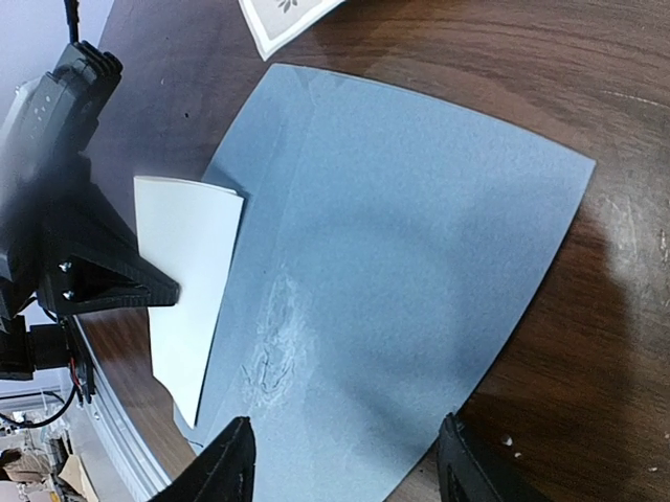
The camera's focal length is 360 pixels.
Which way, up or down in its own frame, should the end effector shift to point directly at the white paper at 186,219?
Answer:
Up
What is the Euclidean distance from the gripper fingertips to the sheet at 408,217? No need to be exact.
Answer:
~7 cm
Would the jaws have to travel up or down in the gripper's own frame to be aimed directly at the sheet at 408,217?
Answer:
Up
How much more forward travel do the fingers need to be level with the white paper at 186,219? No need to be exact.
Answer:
~8 cm
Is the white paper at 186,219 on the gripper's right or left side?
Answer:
Left
